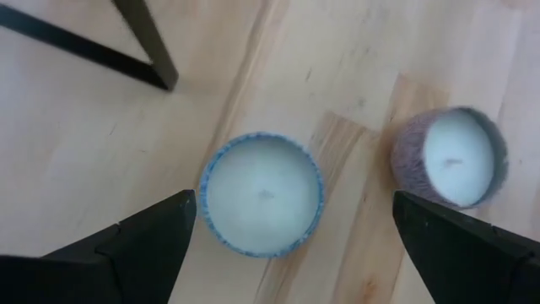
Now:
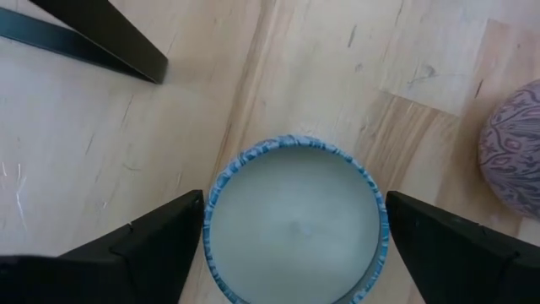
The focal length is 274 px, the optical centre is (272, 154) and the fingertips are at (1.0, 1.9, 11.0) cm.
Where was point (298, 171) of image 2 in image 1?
[267, 156]
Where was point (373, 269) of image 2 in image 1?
[313, 221]
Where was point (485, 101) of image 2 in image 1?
[396, 124]
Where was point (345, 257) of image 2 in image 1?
[295, 214]
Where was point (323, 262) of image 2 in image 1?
[281, 219]
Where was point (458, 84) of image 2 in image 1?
[379, 111]
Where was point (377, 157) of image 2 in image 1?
[322, 157]
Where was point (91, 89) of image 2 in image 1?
[115, 90]
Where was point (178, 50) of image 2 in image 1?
[186, 70]
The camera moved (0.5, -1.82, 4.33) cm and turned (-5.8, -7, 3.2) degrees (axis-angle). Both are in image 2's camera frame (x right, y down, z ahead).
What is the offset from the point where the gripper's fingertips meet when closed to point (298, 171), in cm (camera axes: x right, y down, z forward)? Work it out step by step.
Same point in image 1: (267, 156)
Lens distortion: small
Without the rotation = (267, 156) rotated by (5.8, 7, -3.2) degrees = (300, 127)
Parallax in y = 127 - 171 = -44 px
Pixels from centre = 127 - 154 = -27 px
Depth = (focal length · move down - pixels from centre · move ahead) / parallax = (274 · (-1.82) - (-27) · 4.33) / (-44) = (-498.68 - (-116.91)) / (-44) = -381.77 / (-44) = 8.7 cm
Right of the camera = (x - centre x) · depth / focal length = (298 - 272) · 8.7 / 274 = 0.8 cm
Down from the camera = (y - centre y) · depth / focal length = (171 - 154) · 8.7 / 274 = 0.5 cm
From the fingertips = (right, down, depth) - fingertips = (0.8, 0.5, 8.7) - (1.0, 1.9, 11.0) = (-0.2, -1.4, -2.3) cm
If I closed now, would that point be between the fingertips? no
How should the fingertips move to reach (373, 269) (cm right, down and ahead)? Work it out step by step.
Same point in image 1: (313, 221)
Lens distortion: small
Without the rotation = (313, 221) rotated by (5.8, 7, -3.2) degrees = (350, 190)
Parallax in y = 190 - 269 = -79 px
Pixels from centre = 190 - 154 = 36 px
Depth = (focal length · move down - pixels from centre · move ahead) / parallax = (274 · (-1.82) - 36 · 4.33) / (-79) = (-498.68 - 155.88) / (-79) = -654.56 / (-79) = 8.3 cm
Right of the camera = (x - centre x) · depth / focal length = (373 - 272) · 8.3 / 274 = 3.1 cm
Down from the camera = (y - centre y) · depth / focal length = (269 - 154) · 8.3 / 274 = 3.5 cm
From the fingertips = (right, down, depth) - fingertips = (3.1, 3.5, 8.3) - (1.0, 1.9, 11.0) = (2.1, 1.6, -2.7) cm
If I closed now, would that point be between the fingertips? maybe
